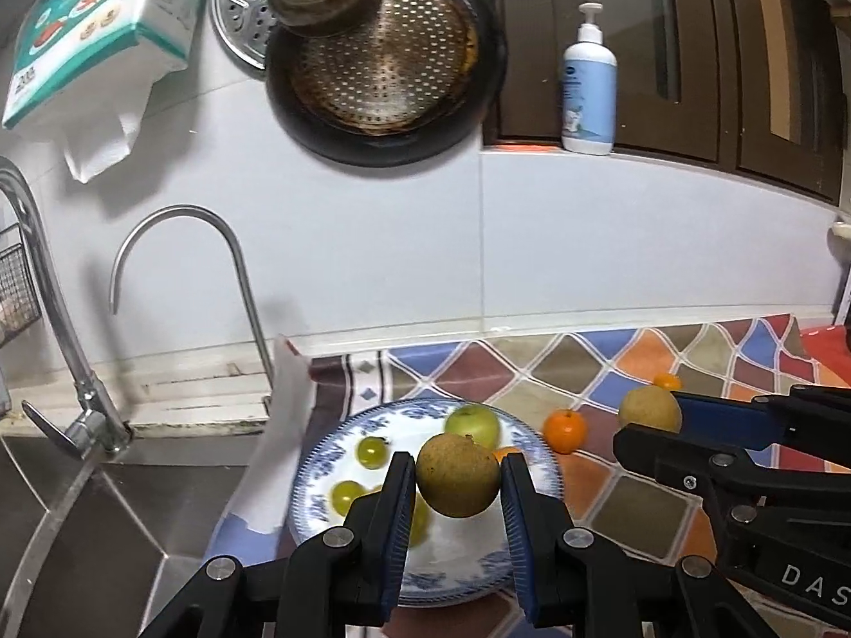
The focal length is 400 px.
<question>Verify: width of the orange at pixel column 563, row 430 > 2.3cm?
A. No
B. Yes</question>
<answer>B. Yes</answer>
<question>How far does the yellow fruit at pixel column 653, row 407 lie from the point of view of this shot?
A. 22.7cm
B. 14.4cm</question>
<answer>B. 14.4cm</answer>
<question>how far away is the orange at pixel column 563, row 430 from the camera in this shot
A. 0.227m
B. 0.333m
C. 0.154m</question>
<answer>B. 0.333m</answer>
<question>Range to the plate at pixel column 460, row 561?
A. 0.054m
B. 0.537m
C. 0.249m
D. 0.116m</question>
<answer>C. 0.249m</answer>
